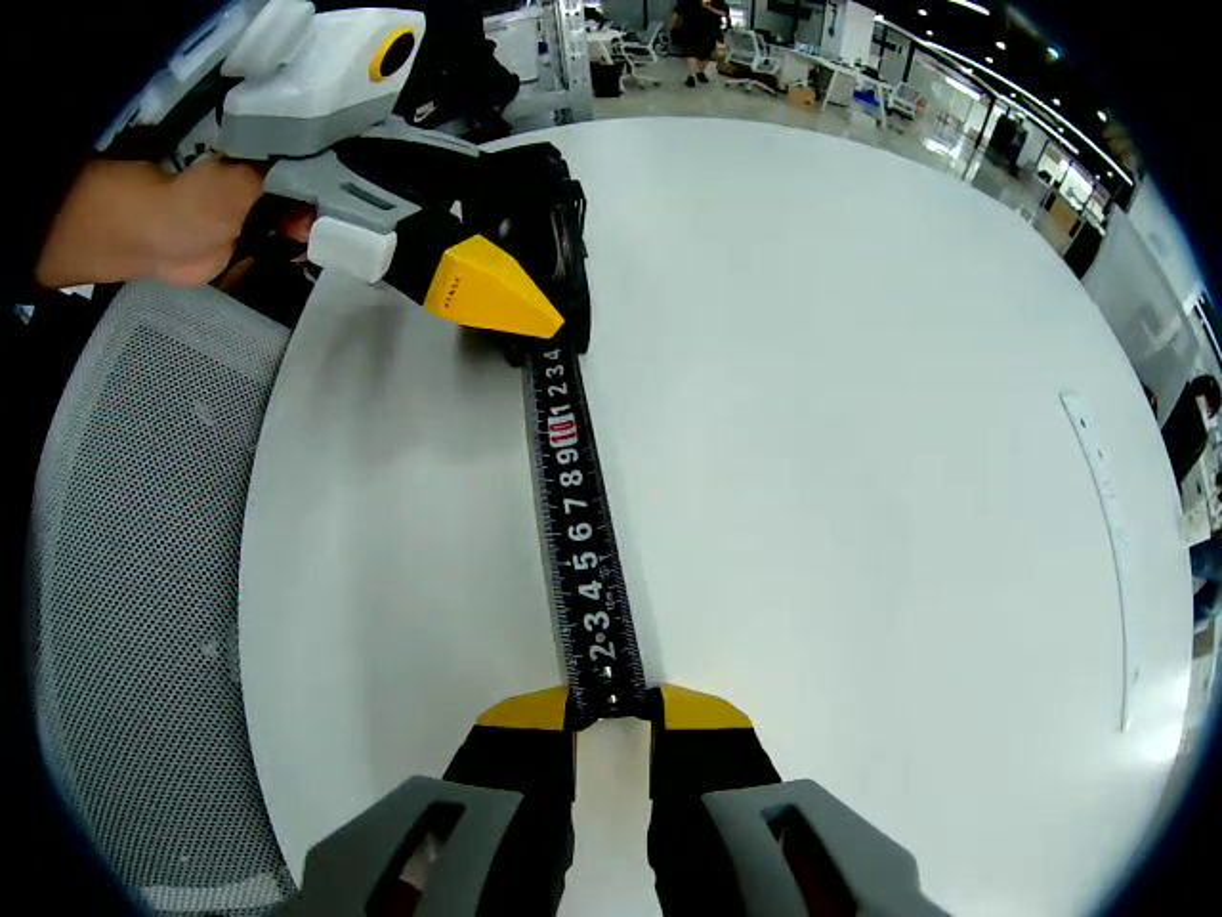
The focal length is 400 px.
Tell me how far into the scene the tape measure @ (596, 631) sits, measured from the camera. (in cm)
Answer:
Around 11.1 cm
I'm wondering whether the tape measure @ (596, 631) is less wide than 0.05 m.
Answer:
Yes
